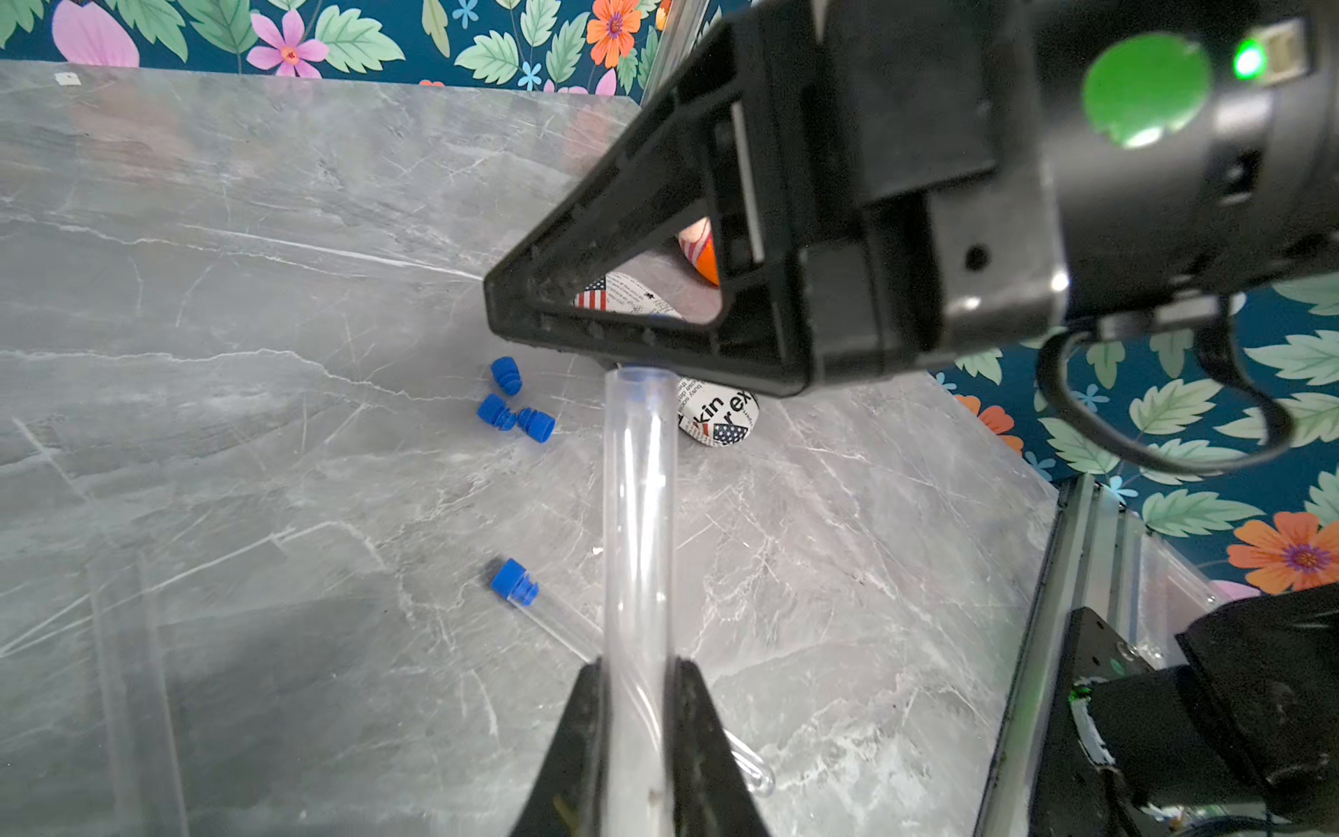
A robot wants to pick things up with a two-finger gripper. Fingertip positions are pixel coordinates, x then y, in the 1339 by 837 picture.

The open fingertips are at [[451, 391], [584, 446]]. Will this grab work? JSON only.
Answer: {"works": true}

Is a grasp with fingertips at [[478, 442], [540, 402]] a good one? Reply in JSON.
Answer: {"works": true}

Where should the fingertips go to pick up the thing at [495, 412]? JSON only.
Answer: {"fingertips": [[464, 401], [568, 445]]}

